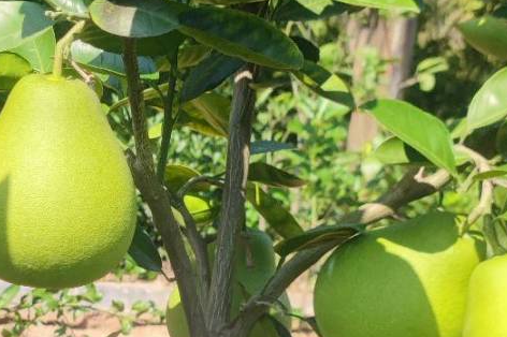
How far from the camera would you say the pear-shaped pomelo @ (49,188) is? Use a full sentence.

The estimated depth of the pear-shaped pomelo @ (49,188) from the camera is 0.932 m.

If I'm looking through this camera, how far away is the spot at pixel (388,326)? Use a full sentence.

The distance between the camera and the spot at pixel (388,326) comes out to 1.104 m.

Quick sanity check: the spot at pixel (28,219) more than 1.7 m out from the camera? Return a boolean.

False

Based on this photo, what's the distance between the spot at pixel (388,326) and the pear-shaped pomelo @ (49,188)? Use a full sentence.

The pear-shaped pomelo @ (49,188) lies at a distance from the spot at pixel (388,326) of about 0.324 m.

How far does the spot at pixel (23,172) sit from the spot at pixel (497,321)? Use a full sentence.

The spot at pixel (497,321) and the spot at pixel (23,172) are 0.392 m apart.

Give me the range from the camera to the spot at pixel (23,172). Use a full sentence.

Measured from the camera, the spot at pixel (23,172) is 0.934 m away.

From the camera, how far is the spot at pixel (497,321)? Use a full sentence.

From the viewpoint of this photo, the spot at pixel (497,321) is 1.067 m away.

